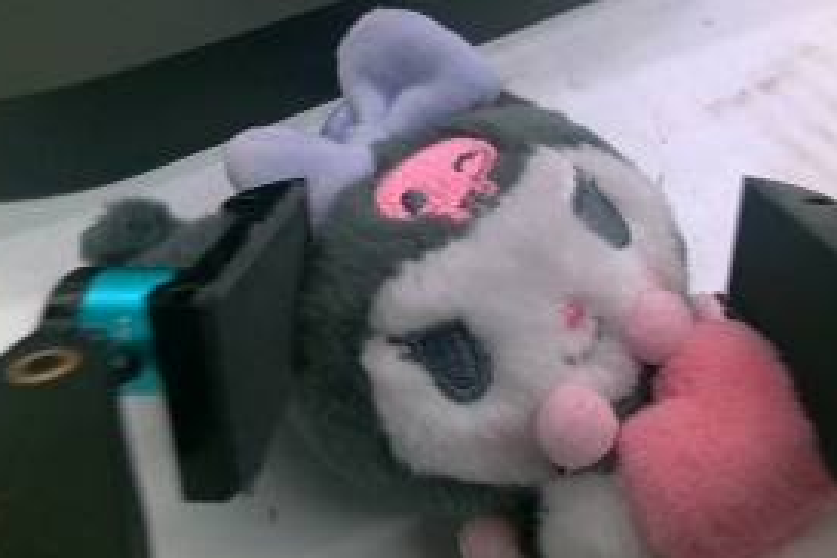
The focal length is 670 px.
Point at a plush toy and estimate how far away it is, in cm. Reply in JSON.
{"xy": [547, 397], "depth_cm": 8.4}
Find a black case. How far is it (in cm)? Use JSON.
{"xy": [78, 16], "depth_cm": 18.2}
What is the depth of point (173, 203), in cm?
15.1
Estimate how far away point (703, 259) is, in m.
0.151
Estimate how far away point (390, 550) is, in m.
0.113
